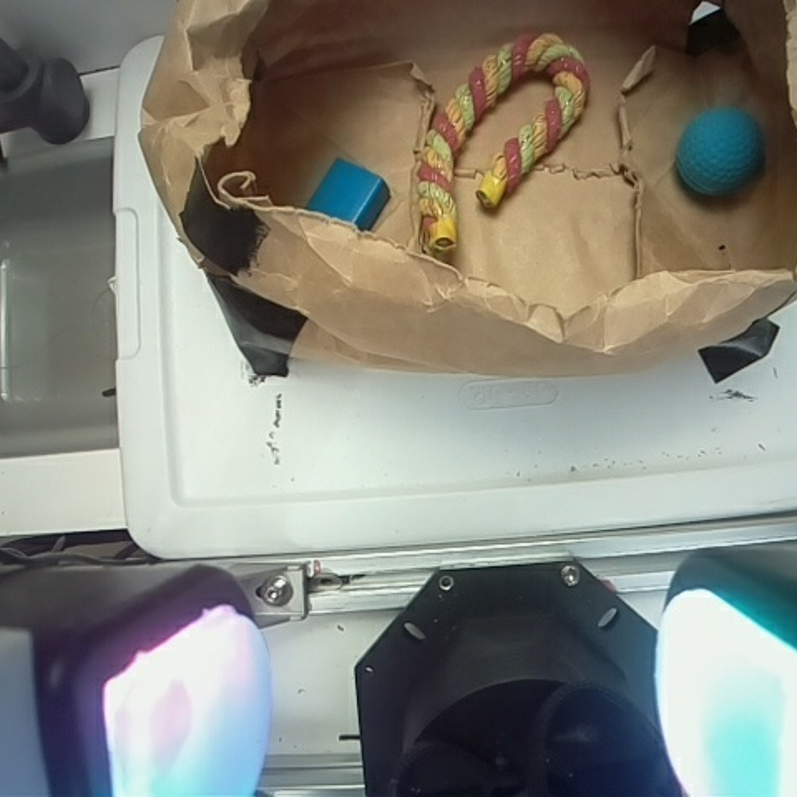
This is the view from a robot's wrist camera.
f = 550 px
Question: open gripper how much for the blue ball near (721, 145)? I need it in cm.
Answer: 4.0 cm

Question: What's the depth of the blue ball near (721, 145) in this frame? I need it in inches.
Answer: 10.0 in

